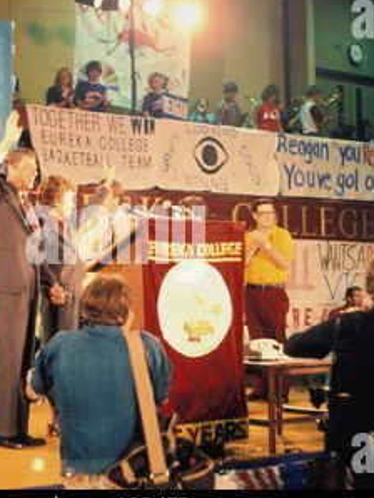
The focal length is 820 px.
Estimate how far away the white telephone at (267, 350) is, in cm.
561.5
